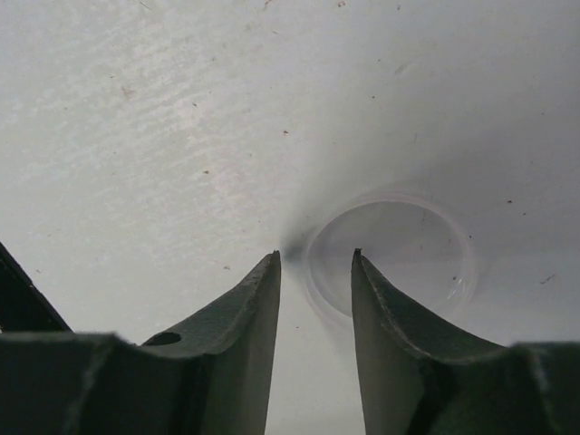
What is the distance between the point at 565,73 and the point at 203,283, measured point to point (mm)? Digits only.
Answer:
151
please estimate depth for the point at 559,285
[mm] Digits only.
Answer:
146
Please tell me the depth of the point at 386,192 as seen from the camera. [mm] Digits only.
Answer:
139
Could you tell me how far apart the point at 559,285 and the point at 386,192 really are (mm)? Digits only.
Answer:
80
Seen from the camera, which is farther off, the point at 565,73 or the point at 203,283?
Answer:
point at 203,283
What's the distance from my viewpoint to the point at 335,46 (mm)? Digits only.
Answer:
120
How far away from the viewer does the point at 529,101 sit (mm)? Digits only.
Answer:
118
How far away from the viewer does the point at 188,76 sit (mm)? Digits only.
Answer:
130
